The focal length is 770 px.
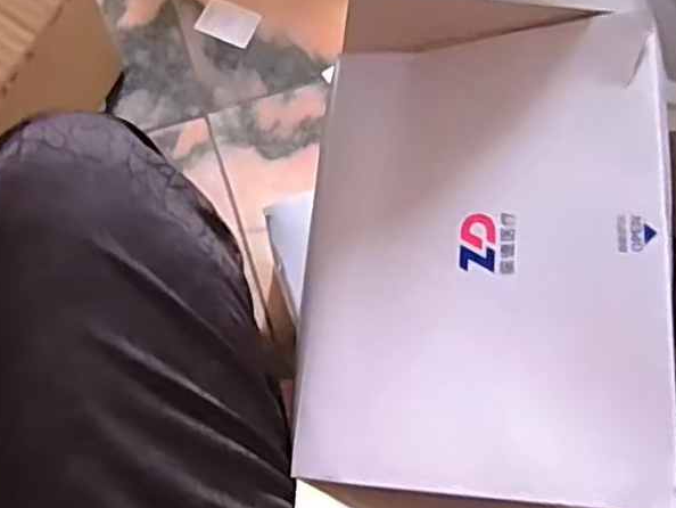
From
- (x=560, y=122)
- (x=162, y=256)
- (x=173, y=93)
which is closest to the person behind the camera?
(x=162, y=256)

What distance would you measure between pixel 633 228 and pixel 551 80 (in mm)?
99

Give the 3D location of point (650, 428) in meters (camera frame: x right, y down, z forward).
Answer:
(0.139, 0.077, 0.356)

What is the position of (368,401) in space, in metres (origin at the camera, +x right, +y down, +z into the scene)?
(0.016, 0.078, 0.423)

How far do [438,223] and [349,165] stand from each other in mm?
67

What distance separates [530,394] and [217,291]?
6.51 inches

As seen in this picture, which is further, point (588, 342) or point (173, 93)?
point (173, 93)

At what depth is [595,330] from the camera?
38.3 cm

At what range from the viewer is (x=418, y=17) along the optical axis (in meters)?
0.462

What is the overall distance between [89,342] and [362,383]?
15.0 centimetres

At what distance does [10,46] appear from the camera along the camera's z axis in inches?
14.52

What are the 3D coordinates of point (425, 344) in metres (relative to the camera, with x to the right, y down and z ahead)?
(0.047, 0.047, 0.422)

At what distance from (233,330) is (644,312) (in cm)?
20.1

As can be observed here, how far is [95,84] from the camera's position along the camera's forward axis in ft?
2.712

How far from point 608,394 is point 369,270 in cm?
14.1

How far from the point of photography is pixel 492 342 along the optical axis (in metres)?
0.407

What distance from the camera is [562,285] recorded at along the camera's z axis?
397mm

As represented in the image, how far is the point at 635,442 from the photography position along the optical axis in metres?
0.357

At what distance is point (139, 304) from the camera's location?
0.365 metres

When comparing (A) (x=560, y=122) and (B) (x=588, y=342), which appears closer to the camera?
(B) (x=588, y=342)

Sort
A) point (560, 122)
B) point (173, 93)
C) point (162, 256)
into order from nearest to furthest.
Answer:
point (162, 256) < point (560, 122) < point (173, 93)

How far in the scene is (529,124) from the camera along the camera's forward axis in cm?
43.0

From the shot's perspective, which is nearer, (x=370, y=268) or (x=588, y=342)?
(x=588, y=342)
